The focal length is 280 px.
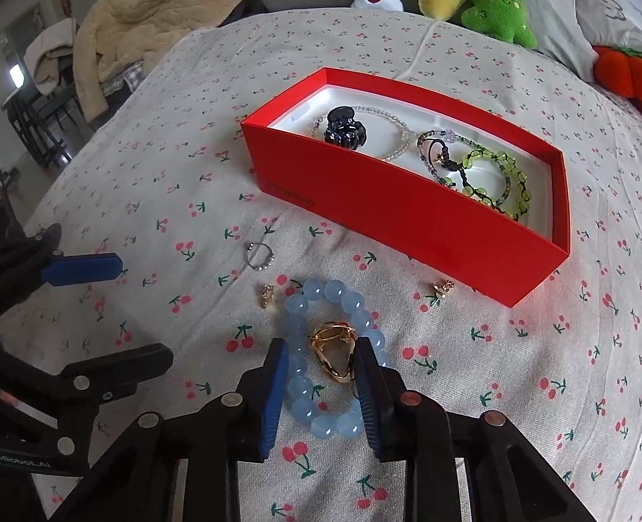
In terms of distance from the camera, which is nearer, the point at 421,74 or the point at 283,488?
the point at 283,488

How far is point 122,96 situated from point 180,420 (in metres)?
1.019

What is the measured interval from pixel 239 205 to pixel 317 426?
0.140 metres

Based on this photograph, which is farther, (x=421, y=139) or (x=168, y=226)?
(x=168, y=226)

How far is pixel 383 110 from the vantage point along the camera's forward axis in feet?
0.555

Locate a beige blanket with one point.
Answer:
[159,11]

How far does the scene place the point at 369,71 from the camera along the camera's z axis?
0.265 metres

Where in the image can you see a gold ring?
[331, 354]

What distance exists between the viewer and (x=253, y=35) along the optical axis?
37.2cm

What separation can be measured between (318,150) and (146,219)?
5.69 inches

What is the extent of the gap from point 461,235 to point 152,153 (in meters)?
0.277

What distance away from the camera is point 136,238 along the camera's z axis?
178 millimetres

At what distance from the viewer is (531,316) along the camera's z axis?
0.122m

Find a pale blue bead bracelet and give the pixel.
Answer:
[321,294]

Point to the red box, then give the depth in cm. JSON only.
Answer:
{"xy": [388, 218], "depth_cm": 13.7}

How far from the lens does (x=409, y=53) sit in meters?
0.282

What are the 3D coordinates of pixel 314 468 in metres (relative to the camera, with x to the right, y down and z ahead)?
(-0.003, 0.089, 0.098)

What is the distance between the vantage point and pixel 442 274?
0.142 metres

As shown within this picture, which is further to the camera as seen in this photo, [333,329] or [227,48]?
[227,48]

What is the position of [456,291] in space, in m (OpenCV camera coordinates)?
(0.071, 0.015, 0.135)

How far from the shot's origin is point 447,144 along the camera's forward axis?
149mm
